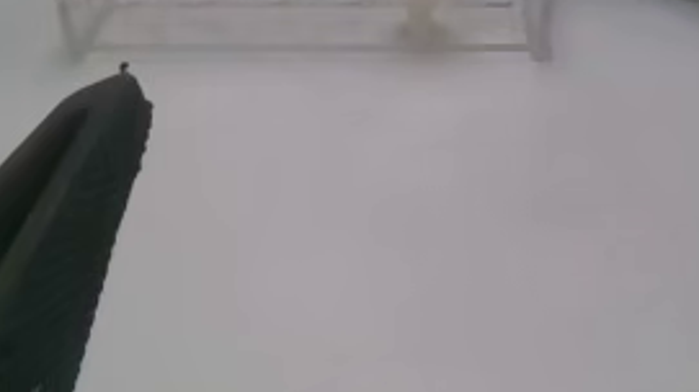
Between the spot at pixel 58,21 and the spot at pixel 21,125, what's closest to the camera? the spot at pixel 21,125
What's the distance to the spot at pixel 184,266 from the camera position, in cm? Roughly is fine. roughly 31 cm
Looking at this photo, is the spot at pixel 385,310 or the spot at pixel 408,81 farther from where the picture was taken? the spot at pixel 408,81
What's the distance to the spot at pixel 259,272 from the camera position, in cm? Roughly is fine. roughly 31 cm
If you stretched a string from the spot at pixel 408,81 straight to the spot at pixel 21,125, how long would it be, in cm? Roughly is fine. roughly 18 cm
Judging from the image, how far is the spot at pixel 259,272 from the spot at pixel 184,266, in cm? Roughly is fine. roughly 3 cm
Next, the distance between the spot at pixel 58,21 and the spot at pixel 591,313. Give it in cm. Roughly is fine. roughly 32 cm
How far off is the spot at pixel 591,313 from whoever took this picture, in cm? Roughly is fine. roughly 29 cm
